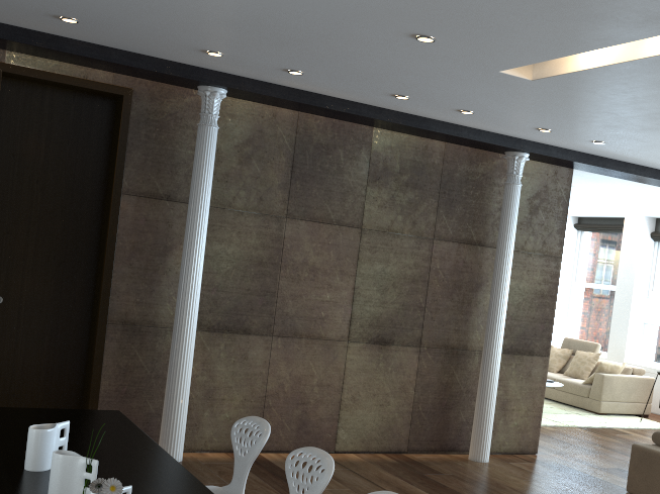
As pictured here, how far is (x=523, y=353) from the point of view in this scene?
8717 mm

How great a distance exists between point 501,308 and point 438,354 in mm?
728

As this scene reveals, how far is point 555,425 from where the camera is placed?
10787mm

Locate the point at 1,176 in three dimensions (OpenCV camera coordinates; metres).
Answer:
(-2.43, -0.52, 6.86)

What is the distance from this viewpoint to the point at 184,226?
722 cm

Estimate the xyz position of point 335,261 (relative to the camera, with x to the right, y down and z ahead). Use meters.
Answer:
(0.05, 0.12, 7.80)

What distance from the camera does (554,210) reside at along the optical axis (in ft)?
28.9

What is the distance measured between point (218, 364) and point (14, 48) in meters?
2.82

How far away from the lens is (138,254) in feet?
23.2

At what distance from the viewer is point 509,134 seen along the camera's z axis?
7.96m

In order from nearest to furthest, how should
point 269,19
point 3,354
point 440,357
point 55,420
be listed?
1. point 55,420
2. point 269,19
3. point 3,354
4. point 440,357

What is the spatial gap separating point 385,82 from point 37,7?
232cm

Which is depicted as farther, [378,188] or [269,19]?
[378,188]

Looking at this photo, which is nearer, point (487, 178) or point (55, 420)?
point (55, 420)

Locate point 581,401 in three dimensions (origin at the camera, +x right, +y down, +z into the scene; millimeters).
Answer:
(3583, 2200, 12491)

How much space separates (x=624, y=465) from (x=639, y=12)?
591 centimetres

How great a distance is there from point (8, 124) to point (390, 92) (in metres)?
2.85

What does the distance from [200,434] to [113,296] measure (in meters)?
1.34

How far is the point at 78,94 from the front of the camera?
278 inches

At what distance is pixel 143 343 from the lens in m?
7.11

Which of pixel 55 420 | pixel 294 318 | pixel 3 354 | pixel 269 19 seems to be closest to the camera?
pixel 55 420

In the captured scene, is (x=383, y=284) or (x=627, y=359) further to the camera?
(x=627, y=359)

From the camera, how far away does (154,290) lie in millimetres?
7133
